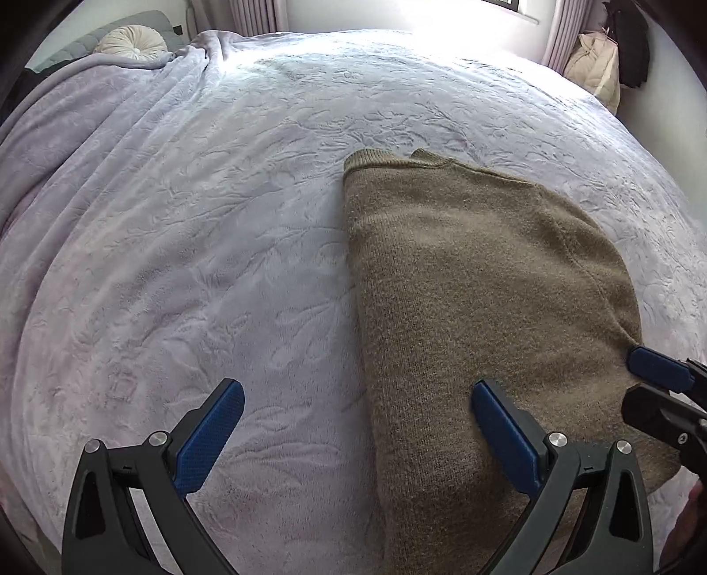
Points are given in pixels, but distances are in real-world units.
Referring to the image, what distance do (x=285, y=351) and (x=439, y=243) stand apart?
102mm

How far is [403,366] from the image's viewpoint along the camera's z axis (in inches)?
4.17

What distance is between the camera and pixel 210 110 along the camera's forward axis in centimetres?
34.1

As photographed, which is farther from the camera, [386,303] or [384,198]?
[384,198]

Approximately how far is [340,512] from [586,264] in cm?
20.9

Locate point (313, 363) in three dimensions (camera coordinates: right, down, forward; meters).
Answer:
(-0.022, 0.033, 0.142)

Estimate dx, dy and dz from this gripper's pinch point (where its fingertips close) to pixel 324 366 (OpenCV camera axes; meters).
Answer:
(-0.016, -0.001, 0.010)

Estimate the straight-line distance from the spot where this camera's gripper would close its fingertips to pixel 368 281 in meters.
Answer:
0.05

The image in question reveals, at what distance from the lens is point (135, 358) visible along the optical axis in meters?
0.14

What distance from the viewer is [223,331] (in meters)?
0.15

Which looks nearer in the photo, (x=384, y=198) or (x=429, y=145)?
(x=384, y=198)

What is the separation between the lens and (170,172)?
24.8 centimetres

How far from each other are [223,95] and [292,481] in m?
0.60

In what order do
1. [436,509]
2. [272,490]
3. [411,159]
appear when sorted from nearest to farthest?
[436,509] < [272,490] < [411,159]

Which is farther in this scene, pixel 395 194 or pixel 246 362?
pixel 395 194

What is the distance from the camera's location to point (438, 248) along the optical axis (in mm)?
136

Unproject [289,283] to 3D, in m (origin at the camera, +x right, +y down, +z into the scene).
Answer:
(-0.041, -0.012, 0.167)

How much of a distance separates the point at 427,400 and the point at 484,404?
2.2 centimetres

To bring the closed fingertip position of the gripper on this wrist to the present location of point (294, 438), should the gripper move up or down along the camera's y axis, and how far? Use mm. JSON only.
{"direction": "down", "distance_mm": 33}

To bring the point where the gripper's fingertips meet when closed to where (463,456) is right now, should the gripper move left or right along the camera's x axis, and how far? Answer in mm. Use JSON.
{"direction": "right", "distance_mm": 40}

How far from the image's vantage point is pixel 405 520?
76 millimetres

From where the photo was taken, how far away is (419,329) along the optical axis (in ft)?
0.37

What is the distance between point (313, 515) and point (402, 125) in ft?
1.14

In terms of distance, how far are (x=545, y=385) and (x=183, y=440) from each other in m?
0.14

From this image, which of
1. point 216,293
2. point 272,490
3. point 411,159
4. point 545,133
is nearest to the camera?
point 272,490

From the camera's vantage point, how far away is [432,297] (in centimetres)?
12.0

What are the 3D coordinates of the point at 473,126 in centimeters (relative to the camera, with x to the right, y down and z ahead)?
(14.6, -21.5, 26.2)
